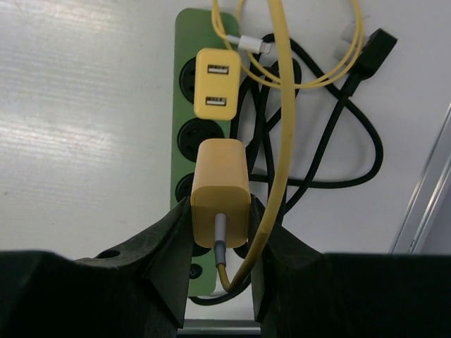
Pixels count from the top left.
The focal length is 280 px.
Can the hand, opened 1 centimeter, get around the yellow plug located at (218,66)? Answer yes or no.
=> No
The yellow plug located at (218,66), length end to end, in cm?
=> 3.9
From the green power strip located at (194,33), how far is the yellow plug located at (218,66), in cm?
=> 5.2
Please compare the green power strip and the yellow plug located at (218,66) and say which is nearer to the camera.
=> yellow plug
